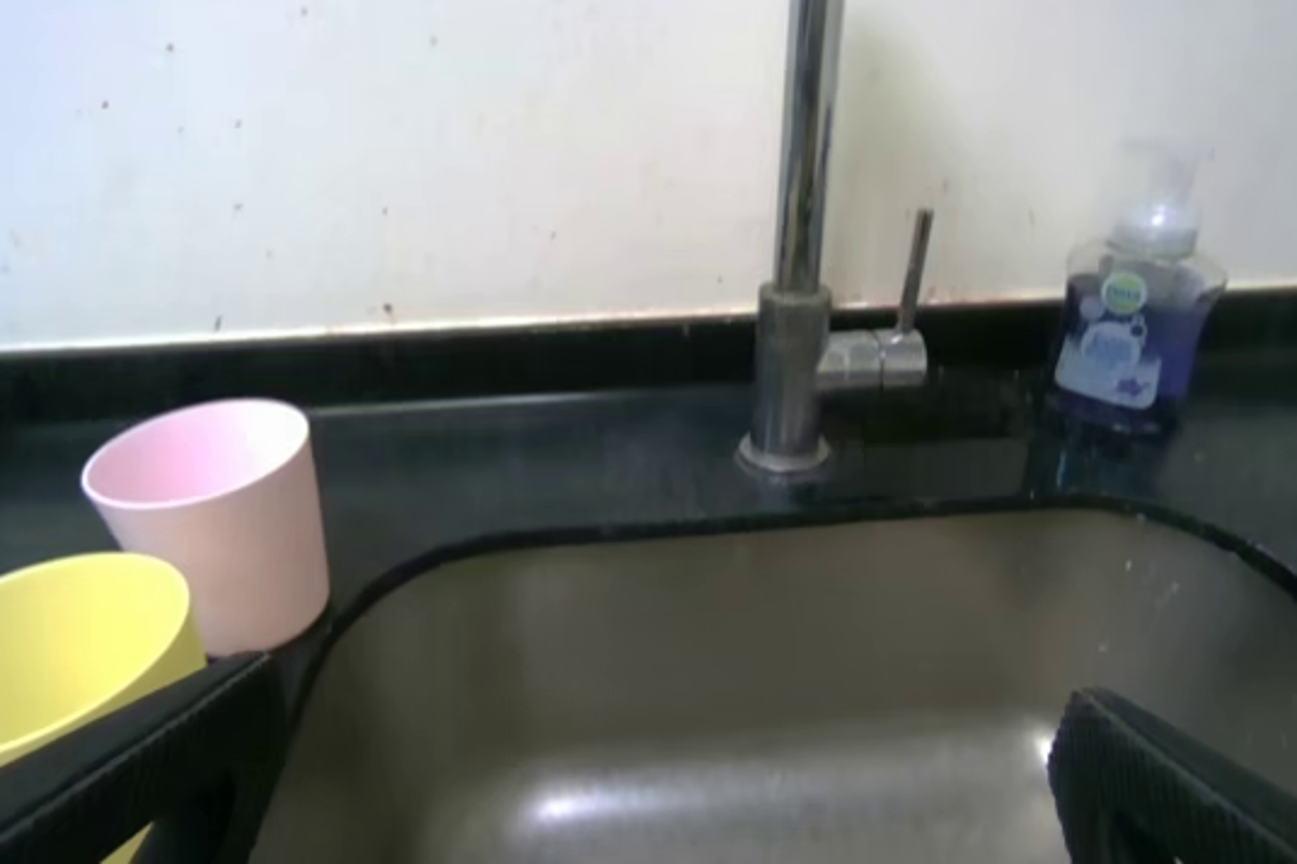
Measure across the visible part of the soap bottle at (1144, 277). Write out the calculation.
Actual span ≈ 16.5 cm
Opposite edges: (1092, 424), (1190, 149)
Apparent span = √((1190 - 1092)² + (424 - 149)²) = 292 px
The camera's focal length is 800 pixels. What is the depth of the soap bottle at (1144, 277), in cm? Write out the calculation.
Distance = focal length × actual span / apparent span = 800 × 16.5 / 292 = 45.2 cm
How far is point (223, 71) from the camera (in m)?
0.410
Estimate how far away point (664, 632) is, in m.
0.424
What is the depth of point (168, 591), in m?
0.231
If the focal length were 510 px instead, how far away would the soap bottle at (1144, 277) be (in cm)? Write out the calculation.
Distance = focal length × actual span / apparent span = 510 × 16.5 / 292 = 28.8 cm
